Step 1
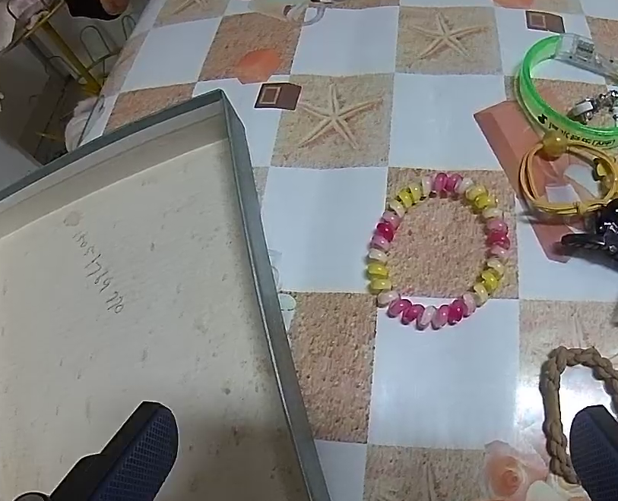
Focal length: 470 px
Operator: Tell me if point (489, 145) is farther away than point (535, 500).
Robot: Yes.
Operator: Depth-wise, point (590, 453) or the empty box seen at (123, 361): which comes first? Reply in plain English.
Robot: It looks like point (590, 453) is nearer.
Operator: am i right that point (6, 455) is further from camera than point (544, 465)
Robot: Yes.
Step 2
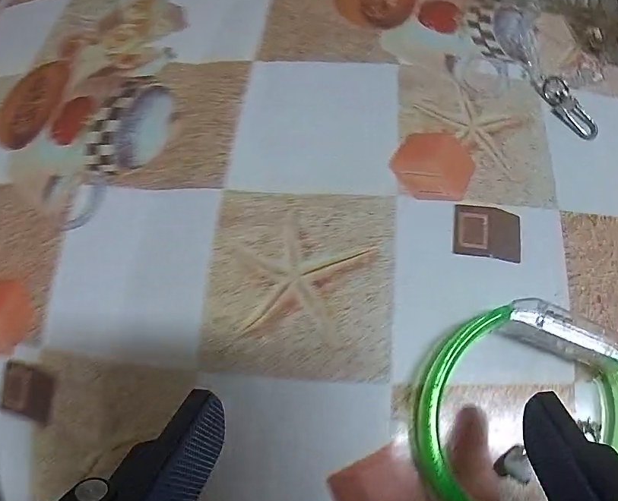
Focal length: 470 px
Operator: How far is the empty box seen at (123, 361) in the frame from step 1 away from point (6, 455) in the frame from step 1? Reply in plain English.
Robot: It's about 110mm.
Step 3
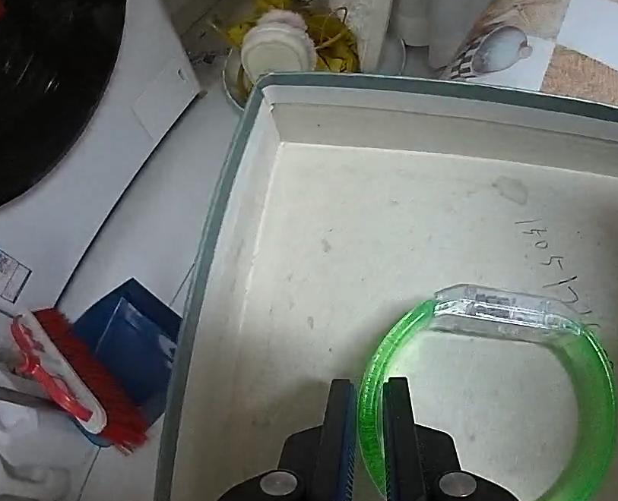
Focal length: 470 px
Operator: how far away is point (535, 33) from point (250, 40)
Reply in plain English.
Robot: I'd say 589mm.
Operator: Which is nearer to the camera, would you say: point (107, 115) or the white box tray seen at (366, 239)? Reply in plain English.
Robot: The white box tray seen at (366, 239) is in front.
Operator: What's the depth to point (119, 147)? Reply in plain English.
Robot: The camera is 810mm from point (119, 147).
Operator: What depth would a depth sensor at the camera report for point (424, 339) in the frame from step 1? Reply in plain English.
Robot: Point (424, 339) in the frame from step 1 sits about 196mm away.
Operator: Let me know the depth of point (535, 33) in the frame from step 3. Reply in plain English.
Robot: Roughly 199mm from the viewpoint.
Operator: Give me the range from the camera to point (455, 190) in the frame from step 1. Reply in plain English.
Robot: Point (455, 190) in the frame from step 1 sits about 214mm away.
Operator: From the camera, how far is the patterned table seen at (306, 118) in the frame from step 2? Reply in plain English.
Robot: It's roughly 181mm from the lens.
